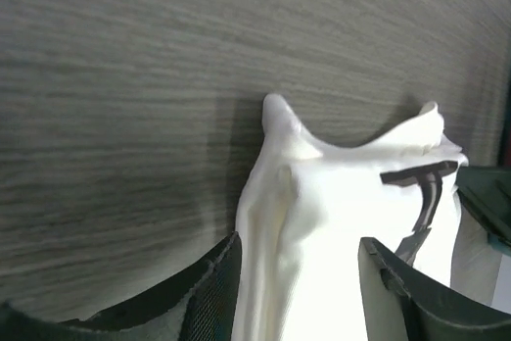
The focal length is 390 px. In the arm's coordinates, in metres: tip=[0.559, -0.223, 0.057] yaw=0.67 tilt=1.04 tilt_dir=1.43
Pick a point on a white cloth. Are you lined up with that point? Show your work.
White cloth: at (315, 196)
Spot straight below the gripper: (258, 228)
Gap right in the image ≈ 0.019 m
Gap up in the image ≈ 0.013 m
Image right, in the arm's axes = (cos(yaw), sin(yaw)) = (cos(0.67), sin(0.67)) = (0.784, 0.621)
Image up, in the arm's axes = (-sin(yaw), cos(yaw)) = (-0.621, 0.784)
Move = gap right × image right + gap up × image up = 0.019 × (0.784, 0.621) + 0.013 × (-0.621, 0.784) = (0.007, 0.022) m
Target = tip + move = (0.559, -0.223) + (0.007, 0.022) = (0.566, -0.201) m
Length of the move = √(0.007² + 0.022²) = 0.023 m
Lined up (within 0.02 m)? 0.023 ≥ 0.02, so no
